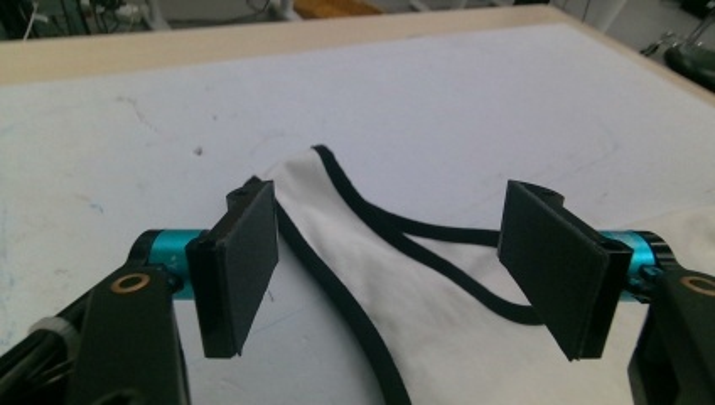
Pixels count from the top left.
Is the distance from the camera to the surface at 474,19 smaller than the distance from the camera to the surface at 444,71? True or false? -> false
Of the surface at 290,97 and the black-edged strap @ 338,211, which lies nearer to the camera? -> black-edged strap @ 338,211
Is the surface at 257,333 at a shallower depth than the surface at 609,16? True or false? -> true
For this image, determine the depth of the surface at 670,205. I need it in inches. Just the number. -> 10.4
